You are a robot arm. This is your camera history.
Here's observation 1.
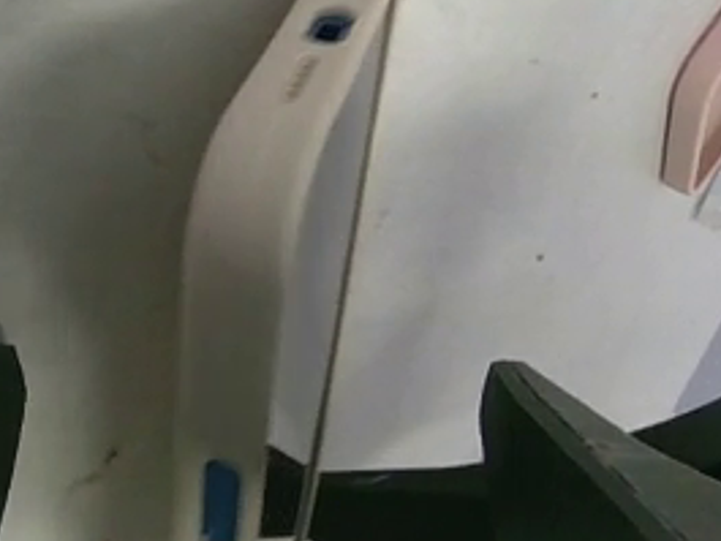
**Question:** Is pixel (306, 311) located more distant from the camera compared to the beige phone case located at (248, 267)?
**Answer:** yes

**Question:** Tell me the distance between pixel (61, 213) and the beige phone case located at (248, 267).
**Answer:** 35 mm

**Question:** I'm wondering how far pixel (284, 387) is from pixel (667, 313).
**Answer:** 369 mm

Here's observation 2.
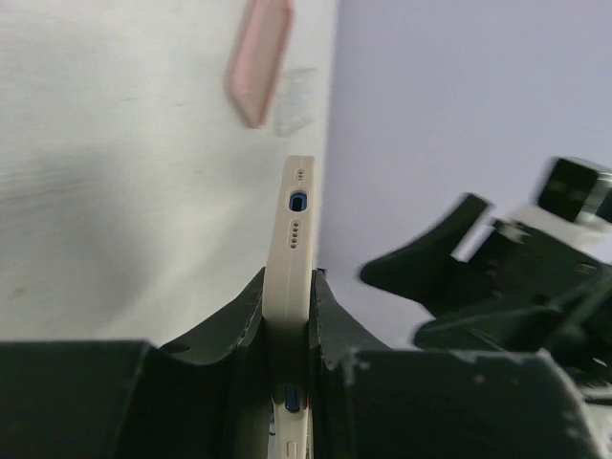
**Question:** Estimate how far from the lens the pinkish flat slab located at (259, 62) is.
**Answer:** 376 mm

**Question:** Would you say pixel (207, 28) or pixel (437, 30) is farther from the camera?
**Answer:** pixel (437, 30)

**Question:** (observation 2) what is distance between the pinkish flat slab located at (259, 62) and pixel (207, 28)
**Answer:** 99 mm

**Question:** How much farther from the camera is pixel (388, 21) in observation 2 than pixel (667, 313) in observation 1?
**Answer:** 109 mm

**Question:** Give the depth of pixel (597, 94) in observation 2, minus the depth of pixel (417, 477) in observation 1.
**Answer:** 378 mm

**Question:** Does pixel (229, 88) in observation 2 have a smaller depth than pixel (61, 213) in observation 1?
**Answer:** no

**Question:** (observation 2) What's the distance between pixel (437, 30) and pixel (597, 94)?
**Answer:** 285 mm

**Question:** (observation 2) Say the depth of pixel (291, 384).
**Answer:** 104 mm

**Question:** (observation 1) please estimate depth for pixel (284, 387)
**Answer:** 230 mm

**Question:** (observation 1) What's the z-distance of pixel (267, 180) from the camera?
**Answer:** 122 mm

